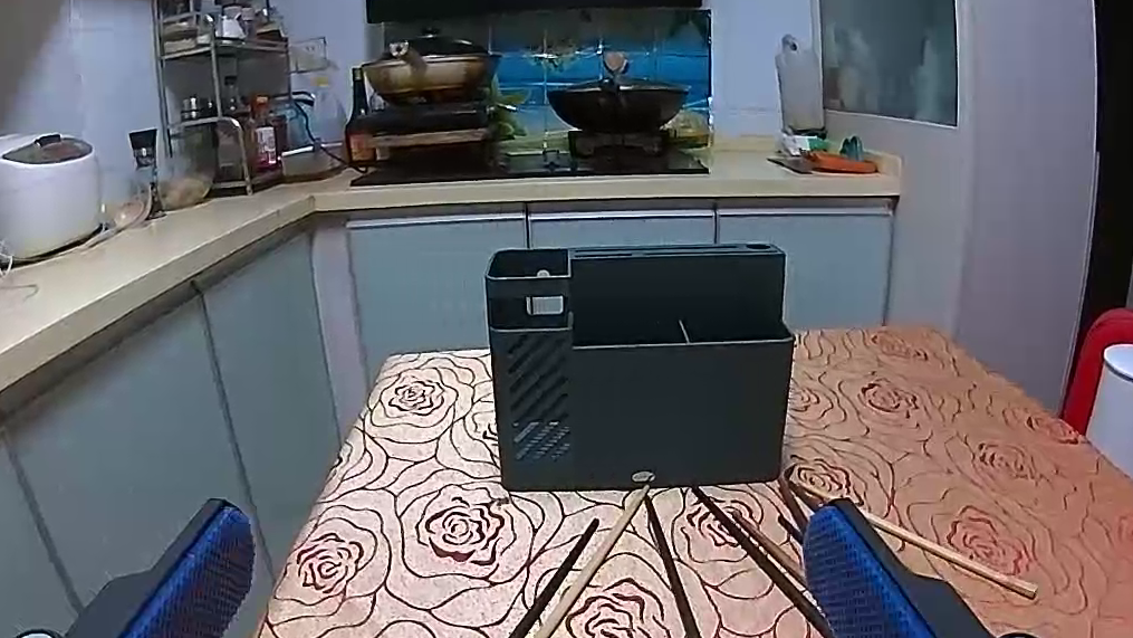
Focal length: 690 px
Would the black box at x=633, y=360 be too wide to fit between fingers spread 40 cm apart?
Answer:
no
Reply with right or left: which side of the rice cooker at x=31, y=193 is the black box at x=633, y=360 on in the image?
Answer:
right
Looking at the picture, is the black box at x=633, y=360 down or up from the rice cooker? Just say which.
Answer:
down
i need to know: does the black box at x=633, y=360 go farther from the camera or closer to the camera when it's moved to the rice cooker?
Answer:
farther
